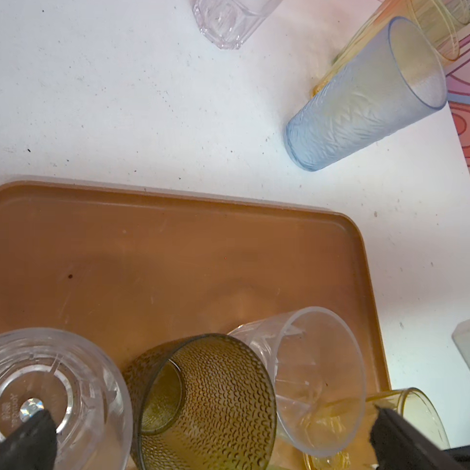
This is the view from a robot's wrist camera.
**Question:** How big is the gap between the gripper tips and the smooth orange-brown tray @ [131, 269]?
**Answer:** approx. 17.7 centimetres

